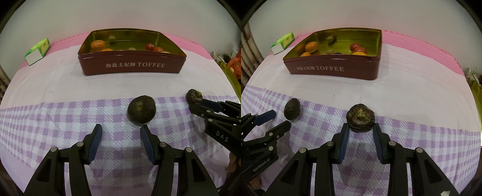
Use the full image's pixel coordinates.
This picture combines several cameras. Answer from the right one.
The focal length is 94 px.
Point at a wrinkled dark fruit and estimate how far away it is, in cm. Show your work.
Location: (360, 119)
Endpoints: (348, 110), (372, 128)
Apparent span = √((372 - 348)² + (128 - 110)²) = 30 px
True span ≈ 3.8 cm
Distance = focal length × true span / apparent span = 94 × 3.8 / 30 = 11.9 cm
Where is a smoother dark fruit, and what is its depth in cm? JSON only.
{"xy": [292, 110], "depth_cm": 11.5}
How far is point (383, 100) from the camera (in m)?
0.151
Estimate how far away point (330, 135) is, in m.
0.122
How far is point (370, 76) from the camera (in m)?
0.163
